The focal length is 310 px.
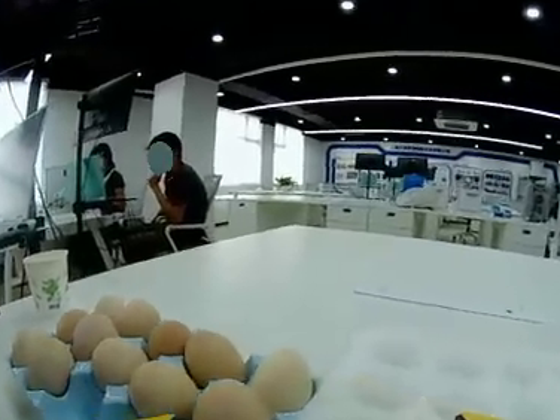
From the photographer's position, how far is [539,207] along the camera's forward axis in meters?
2.352

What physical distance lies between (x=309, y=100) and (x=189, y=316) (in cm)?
570.8

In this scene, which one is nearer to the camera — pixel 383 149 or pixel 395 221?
pixel 395 221

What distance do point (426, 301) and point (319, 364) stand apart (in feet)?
0.737

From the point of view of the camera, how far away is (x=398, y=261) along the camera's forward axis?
624mm

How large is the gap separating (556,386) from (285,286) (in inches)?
15.16

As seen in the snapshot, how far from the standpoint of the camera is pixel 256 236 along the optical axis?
0.924m

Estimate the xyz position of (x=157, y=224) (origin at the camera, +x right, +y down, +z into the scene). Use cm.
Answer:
(-87.6, 7.1, 212.9)

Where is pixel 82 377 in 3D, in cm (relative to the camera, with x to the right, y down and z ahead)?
(-13.5, 10.0, 15.5)

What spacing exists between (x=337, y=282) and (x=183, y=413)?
0.380 m

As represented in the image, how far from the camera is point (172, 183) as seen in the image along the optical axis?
77.38 inches

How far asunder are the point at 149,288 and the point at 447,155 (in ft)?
20.832

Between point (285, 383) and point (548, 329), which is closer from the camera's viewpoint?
point (285, 383)

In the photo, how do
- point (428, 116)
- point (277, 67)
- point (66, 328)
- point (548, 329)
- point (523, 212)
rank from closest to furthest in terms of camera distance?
point (66, 328) < point (548, 329) < point (523, 212) < point (277, 67) < point (428, 116)

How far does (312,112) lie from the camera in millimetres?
6087

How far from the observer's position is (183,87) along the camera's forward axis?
13.378 feet

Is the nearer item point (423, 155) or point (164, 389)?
point (164, 389)

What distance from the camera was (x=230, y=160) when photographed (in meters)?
5.798

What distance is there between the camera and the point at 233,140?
19.141 ft

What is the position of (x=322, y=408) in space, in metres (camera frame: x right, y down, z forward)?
(0.022, 0.109, 0.147)

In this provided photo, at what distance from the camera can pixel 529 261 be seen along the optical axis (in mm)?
648

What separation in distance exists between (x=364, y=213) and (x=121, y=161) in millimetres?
3853

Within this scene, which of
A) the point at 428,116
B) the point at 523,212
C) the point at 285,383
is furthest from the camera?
the point at 428,116
